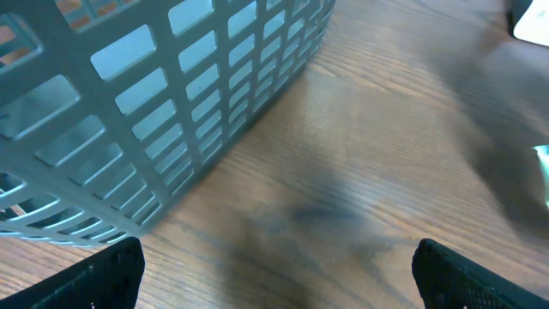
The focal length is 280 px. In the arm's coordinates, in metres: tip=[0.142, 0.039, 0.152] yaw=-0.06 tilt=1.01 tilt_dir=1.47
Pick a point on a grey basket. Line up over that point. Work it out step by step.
Grey basket: at (126, 74)
Where the gripper would land: (261, 295)
Error right in the image ≈ -0.062 m
Error up in the image ≈ 0.065 m
Image right, in the arm's axes = (cos(yaw), sin(yaw)) = (cos(-0.06), sin(-0.06)) = (0.998, -0.060)
Image up, in the arm's axes = (-sin(yaw), cos(yaw)) = (0.060, 0.998)
Move = error right × image right + error up × image up = -0.062 × (0.998, -0.060) + 0.065 × (0.060, 0.998) = (-0.058, 0.069) m
New position = tip + move = (0.142, 0.039) + (-0.058, 0.069) = (0.084, 0.108) m
Length of the move = √((-0.058)² + 0.069²) = 0.090 m
Lined up already (within 0.02 m)? 0.090 ≥ 0.02, so no
